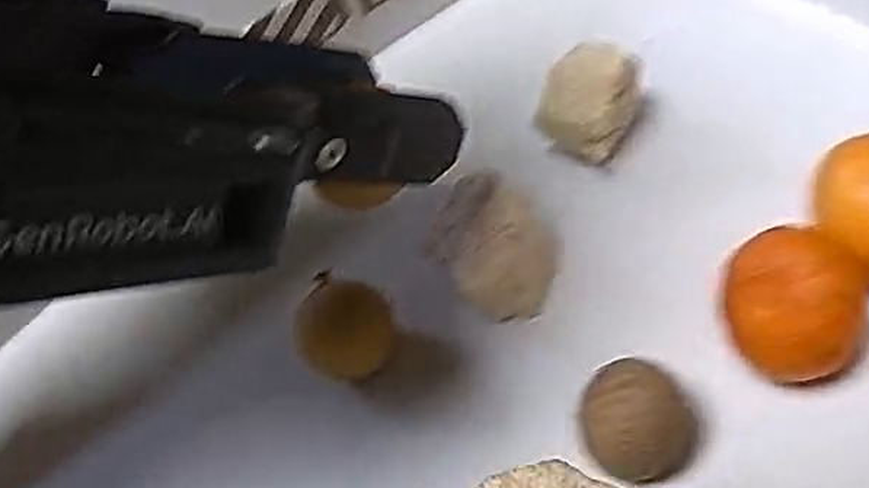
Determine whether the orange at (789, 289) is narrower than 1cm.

No.

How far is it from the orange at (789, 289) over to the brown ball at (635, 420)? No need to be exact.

~4cm.

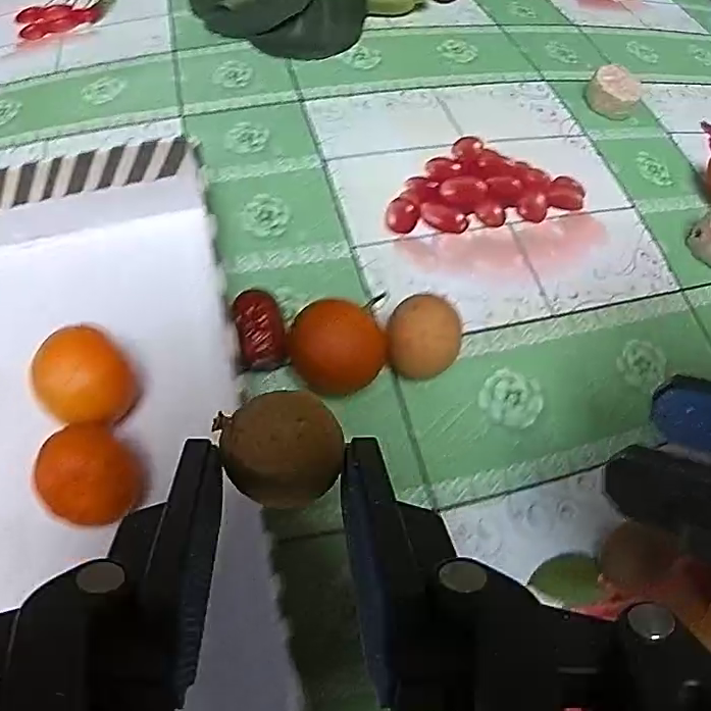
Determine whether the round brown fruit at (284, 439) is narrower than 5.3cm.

Yes.

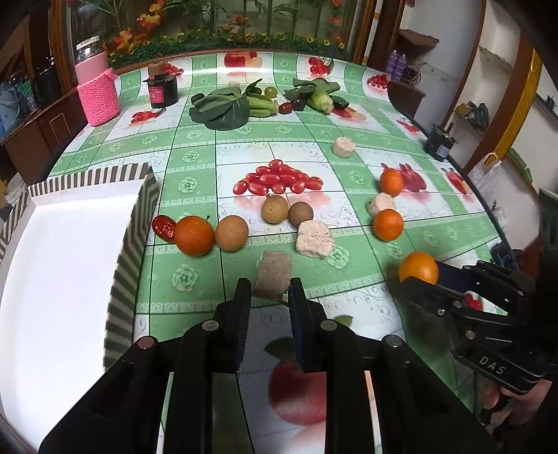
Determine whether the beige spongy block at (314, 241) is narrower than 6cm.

Yes.

